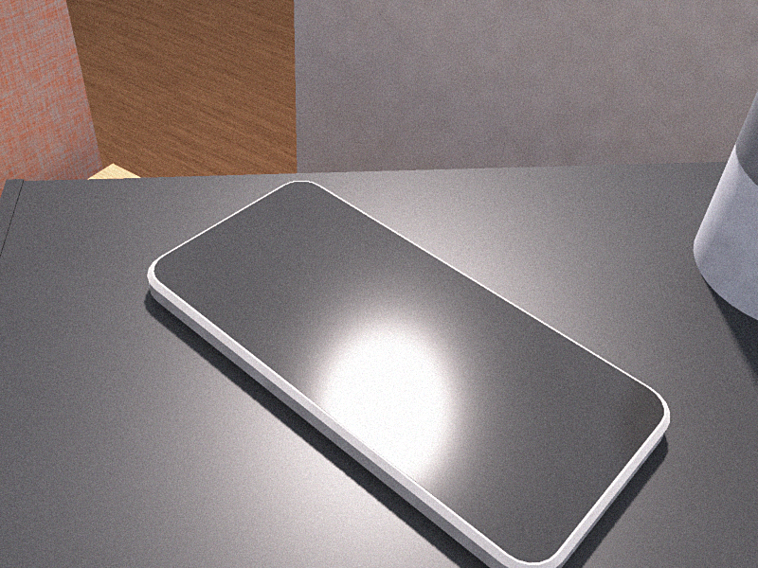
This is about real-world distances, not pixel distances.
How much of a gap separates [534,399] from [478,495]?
34mm

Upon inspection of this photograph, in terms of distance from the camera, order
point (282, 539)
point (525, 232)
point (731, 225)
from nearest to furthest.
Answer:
1. point (282, 539)
2. point (731, 225)
3. point (525, 232)

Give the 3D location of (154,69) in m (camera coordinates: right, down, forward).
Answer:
(-0.657, -0.629, 2.409)

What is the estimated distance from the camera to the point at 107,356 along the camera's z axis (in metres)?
0.227

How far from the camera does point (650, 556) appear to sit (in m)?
0.193

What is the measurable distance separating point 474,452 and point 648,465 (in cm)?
4.7

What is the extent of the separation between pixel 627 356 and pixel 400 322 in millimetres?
67

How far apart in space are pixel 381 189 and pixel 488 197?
38 millimetres

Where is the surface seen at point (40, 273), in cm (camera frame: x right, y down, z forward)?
(-10.3, -0.3, 24.9)

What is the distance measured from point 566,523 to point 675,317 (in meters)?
0.090

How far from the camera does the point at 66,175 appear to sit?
866mm

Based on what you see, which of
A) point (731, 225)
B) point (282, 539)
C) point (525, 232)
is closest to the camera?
point (282, 539)

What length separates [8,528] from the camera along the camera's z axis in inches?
7.44

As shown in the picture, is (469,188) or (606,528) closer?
(606,528)

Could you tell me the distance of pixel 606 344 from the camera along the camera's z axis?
0.241 metres

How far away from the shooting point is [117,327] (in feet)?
0.772

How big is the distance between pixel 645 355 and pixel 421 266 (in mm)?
70

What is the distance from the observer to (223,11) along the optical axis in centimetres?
269.3

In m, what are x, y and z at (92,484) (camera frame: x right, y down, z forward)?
(-0.069, 0.048, 0.198)

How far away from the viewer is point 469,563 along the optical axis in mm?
189

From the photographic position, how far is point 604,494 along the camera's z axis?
19.5 cm

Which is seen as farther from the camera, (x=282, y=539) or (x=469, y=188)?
(x=469, y=188)
